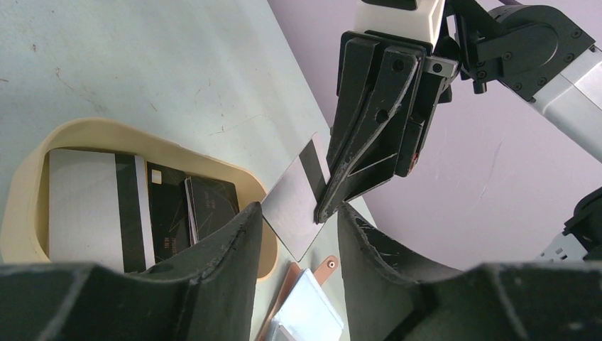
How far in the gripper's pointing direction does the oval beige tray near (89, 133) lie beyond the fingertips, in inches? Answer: 2
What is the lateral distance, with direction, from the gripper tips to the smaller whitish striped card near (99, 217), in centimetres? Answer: left 12
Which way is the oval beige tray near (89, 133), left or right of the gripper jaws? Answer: left
